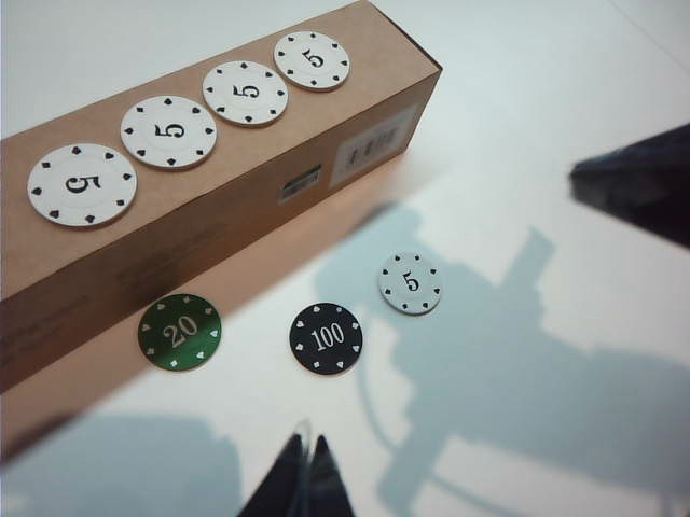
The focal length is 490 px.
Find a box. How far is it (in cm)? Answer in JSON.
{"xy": [72, 282], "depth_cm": 18.8}
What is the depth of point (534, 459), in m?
0.254
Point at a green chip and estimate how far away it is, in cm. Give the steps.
Position in the image: (180, 325)
Endpoints: (179, 294), (179, 369)
Apparent size = 369 - 294 = 75 px
Physical size ≈ 3.8 cm
Distance from the camera = focal length * physical size / apparent size = 490 * 3.8 / 75 = 24.8 cm
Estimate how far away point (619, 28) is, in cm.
44.3
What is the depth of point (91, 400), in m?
0.220
